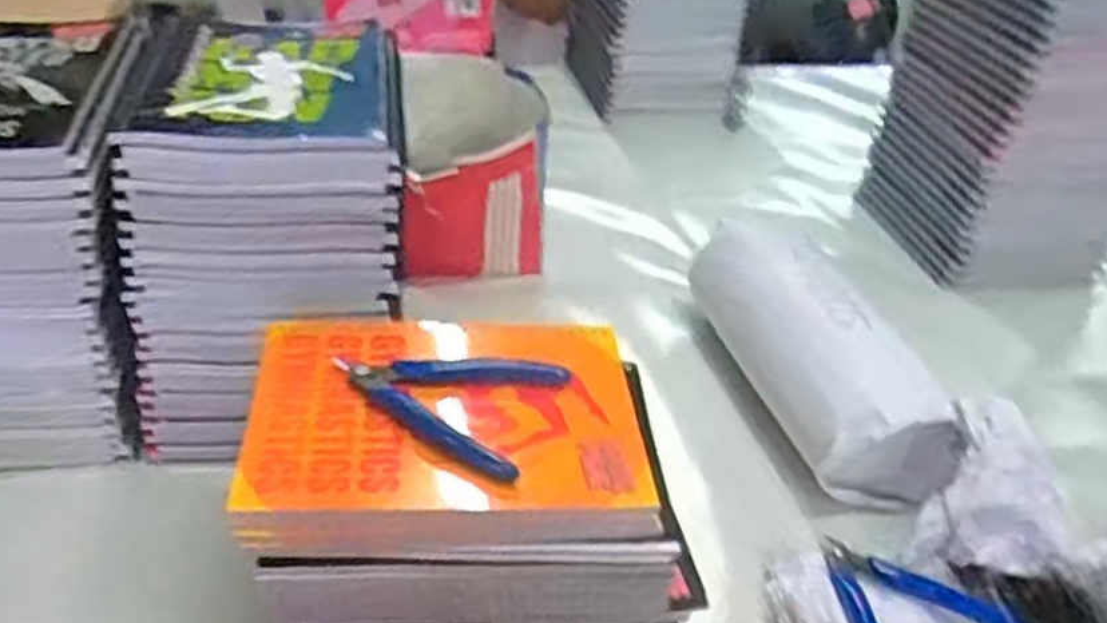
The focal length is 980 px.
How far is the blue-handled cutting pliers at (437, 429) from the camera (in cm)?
51.3
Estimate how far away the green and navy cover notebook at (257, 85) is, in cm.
62.6
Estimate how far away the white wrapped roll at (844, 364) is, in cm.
72.7
